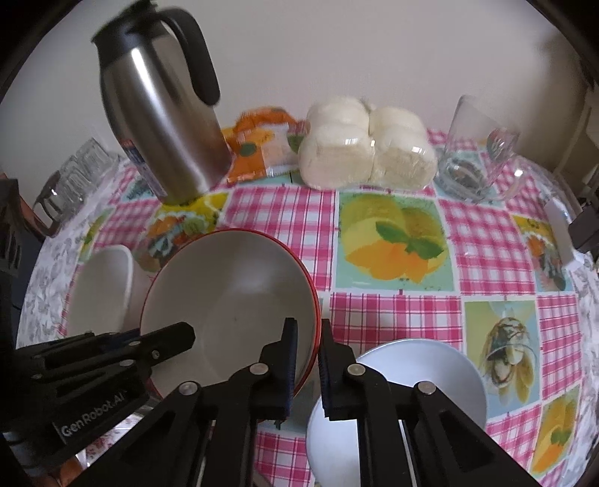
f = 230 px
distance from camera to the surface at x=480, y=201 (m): 0.224
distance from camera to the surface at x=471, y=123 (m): 0.156
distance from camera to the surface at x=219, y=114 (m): 0.336
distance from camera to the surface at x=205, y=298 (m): 0.161
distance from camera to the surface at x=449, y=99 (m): 0.258
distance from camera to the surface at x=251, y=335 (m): 0.160
